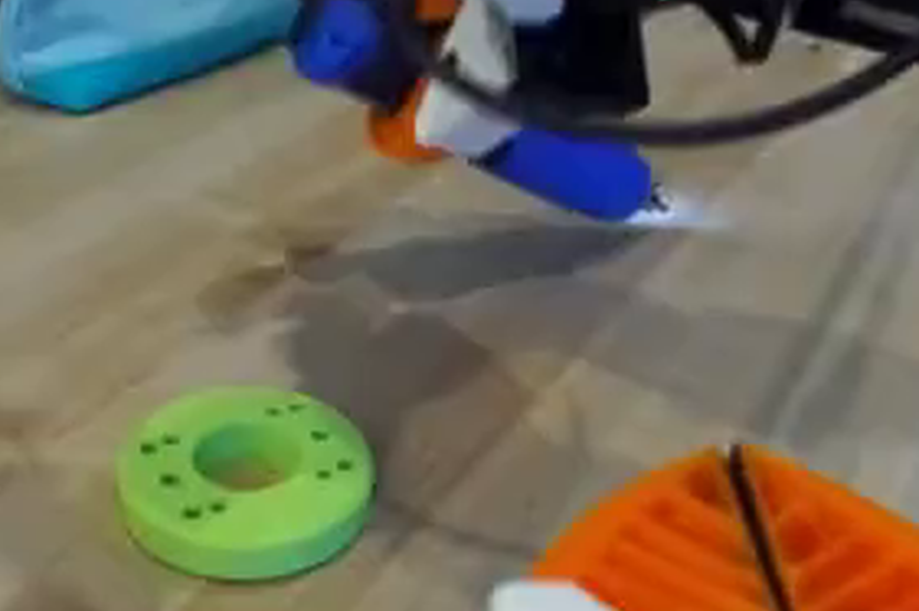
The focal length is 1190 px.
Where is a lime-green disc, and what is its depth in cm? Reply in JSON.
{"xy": [240, 465], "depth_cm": 43.4}
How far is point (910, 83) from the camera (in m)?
0.832
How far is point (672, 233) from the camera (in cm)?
62.0
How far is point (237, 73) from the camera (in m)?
0.741
